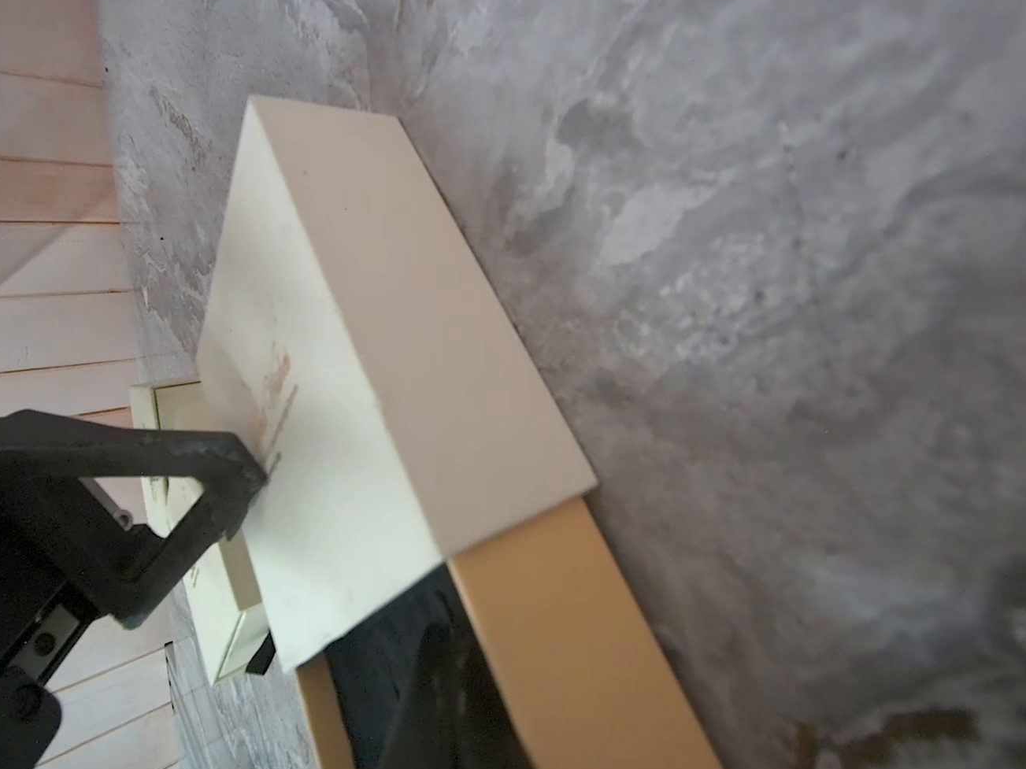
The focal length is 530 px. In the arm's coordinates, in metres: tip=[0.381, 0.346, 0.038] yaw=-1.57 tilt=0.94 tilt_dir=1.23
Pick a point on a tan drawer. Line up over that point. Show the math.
Tan drawer: pixel (548, 663)
Spot straight below the gripper: (545, 604)
Gap right in the image ≈ 0.023 m
Gap up in the image ≈ 0.014 m (measured in the arm's xy plane; from this camera angle, the point appears below the landing spot)
Image right, in the arm's axes = (cos(yaw), sin(yaw)) = (cos(-1.57), sin(-1.57)) = (0.001, -1.000)
Image up, in the arm's axes = (-sin(yaw), cos(yaw)) = (1.000, 0.001)
Move = gap right · image right + gap up · image up = 0.023 · (0.001, -1.000) + 0.014 · (1.000, 0.001) = (0.014, -0.023) m
New position = tip + move = (0.381, 0.346) + (0.014, -0.023) = (0.395, 0.323) m
Distance to move = √(0.014² + (-0.023)²) = 0.027 m
Lined up to begin with (within 0.02 m)? 0.027 ≥ 0.02, so no
